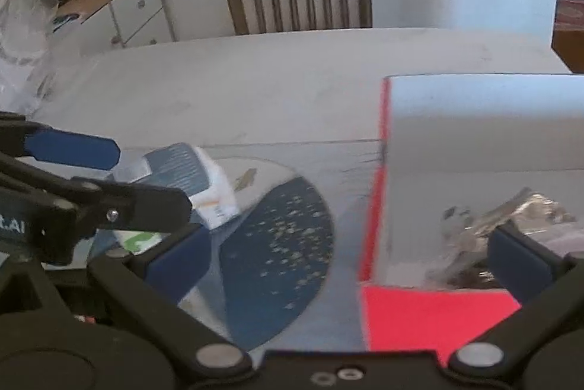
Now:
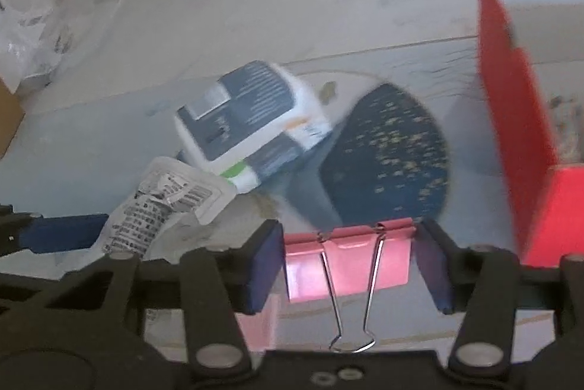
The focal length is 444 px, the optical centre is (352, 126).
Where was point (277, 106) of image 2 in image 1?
[192, 186]
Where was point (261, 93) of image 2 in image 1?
[179, 172]
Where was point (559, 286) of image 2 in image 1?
on the gripper
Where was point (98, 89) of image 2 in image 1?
hidden
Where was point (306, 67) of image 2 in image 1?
[234, 152]
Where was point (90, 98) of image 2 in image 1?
hidden
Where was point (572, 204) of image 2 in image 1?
[388, 317]
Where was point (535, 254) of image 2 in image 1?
hidden
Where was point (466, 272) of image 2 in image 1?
on the gripper
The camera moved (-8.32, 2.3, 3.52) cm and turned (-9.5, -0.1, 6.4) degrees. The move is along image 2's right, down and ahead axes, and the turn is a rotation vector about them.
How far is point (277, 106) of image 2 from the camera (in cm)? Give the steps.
In image 1: (192, 186)
Lens distortion: too large to triangulate
Estimated depth ≈ 36.1 cm
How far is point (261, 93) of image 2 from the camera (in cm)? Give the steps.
In image 1: (179, 172)
Lens distortion: too large to triangulate
Estimated depth ≈ 35.3 cm
